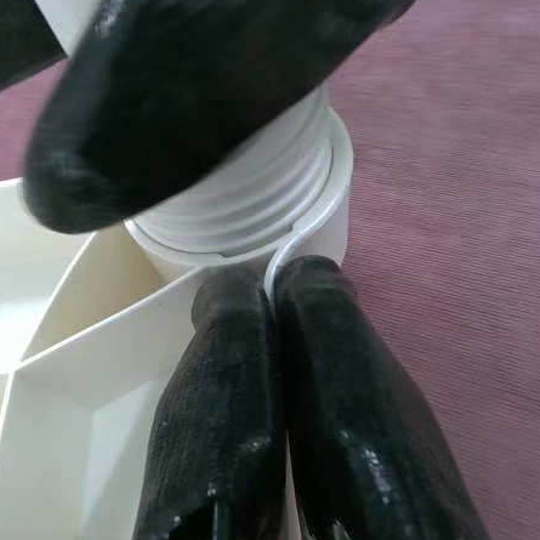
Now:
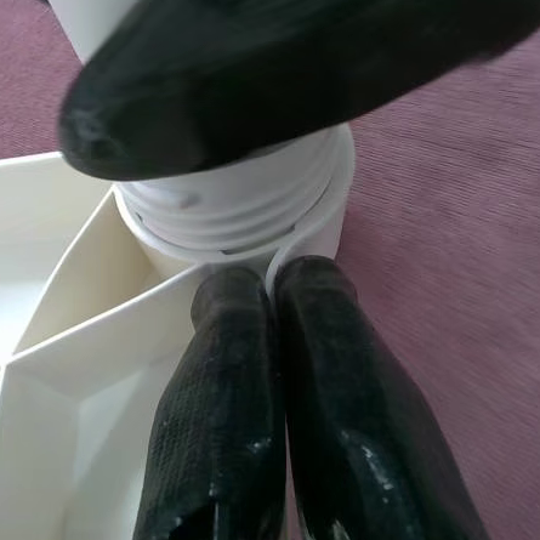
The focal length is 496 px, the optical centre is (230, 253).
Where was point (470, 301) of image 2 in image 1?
hidden
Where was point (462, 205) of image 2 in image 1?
hidden
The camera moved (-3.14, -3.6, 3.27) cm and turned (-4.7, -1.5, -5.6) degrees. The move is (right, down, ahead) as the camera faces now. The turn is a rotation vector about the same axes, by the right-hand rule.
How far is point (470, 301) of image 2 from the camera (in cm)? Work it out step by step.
Match in image 1: hidden, so can't triangulate
Depth: about 13.2 cm
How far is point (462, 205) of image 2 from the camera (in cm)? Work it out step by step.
Match in image 1: hidden, so can't triangulate
Depth: about 14.8 cm
